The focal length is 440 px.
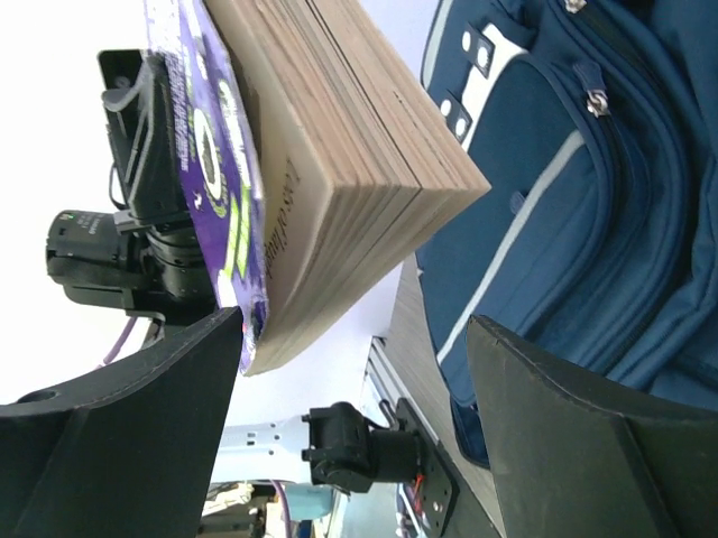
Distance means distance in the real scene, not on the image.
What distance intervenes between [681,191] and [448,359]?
0.21 meters

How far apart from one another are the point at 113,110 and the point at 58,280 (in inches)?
5.50

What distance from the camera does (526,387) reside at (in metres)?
0.10

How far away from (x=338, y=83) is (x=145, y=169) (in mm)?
146

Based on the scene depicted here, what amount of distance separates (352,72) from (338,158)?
0.03 metres

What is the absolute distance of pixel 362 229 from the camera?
0.304 ft

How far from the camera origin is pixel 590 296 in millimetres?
217

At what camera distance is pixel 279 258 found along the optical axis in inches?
4.42

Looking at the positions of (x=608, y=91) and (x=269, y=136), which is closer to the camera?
(x=269, y=136)

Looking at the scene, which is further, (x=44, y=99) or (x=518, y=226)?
(x=44, y=99)

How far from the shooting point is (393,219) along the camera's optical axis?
93mm

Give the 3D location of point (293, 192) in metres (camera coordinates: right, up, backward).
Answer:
(-0.014, 0.016, -0.091)

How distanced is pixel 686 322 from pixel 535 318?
2.79 inches

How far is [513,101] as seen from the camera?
27.4 centimetres

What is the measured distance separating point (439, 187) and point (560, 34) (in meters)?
0.23

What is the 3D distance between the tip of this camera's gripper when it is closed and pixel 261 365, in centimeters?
4.6

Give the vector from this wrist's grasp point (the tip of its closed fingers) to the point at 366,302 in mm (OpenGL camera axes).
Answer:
(13, -45, -671)

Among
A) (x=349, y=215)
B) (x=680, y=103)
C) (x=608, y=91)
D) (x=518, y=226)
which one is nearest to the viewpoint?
(x=349, y=215)

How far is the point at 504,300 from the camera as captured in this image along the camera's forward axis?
0.27m

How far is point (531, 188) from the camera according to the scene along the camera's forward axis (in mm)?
252

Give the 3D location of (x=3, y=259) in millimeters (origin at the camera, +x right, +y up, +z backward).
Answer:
(-547, 14, -666)

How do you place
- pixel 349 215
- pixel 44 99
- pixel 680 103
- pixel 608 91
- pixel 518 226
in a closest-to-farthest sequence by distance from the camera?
pixel 349 215, pixel 680 103, pixel 608 91, pixel 518 226, pixel 44 99

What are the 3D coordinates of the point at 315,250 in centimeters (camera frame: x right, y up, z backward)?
(-1.0, 0.4, -9.5)

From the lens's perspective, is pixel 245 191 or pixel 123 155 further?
pixel 123 155

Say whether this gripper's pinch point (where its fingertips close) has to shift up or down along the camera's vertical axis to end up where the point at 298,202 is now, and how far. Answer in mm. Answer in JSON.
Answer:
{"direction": "up", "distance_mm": 32}

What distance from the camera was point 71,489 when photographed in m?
0.07

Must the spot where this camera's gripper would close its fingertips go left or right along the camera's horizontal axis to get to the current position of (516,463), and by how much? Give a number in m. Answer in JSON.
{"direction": "right", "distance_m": 0.040}
